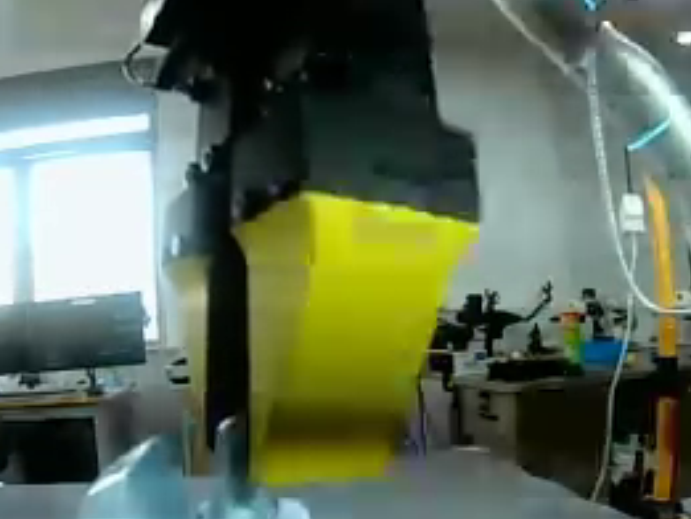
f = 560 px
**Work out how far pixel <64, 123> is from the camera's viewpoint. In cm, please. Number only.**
267.1

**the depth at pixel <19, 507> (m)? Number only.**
0.502

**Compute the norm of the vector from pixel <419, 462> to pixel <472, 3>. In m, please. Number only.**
2.862

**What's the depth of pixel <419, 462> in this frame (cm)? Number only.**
68.4

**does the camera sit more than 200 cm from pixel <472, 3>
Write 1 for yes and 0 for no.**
1

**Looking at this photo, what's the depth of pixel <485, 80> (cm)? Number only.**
303.8

